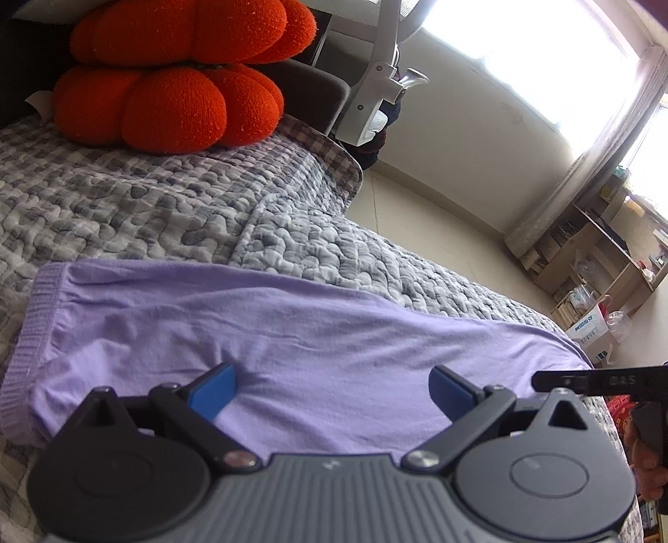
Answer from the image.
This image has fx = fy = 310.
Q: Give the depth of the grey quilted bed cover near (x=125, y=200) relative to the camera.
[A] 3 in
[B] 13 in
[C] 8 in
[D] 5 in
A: C
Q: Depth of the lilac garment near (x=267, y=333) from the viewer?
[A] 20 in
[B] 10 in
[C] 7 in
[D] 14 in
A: C
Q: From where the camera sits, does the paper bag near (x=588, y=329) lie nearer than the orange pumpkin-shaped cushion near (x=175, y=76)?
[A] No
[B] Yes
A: A
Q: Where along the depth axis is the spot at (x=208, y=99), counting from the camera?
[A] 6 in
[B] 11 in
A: B
